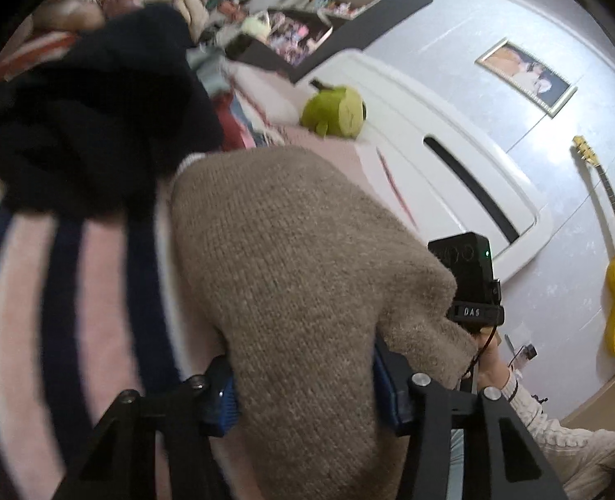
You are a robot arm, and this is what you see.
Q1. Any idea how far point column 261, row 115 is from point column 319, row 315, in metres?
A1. 0.909 m

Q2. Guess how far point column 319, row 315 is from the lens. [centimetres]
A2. 8.8 cm

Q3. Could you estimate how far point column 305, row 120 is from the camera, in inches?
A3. 31.7 in

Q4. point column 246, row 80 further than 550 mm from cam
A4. yes

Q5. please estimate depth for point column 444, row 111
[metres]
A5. 0.841 m

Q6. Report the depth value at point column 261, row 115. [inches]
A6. 32.2 in

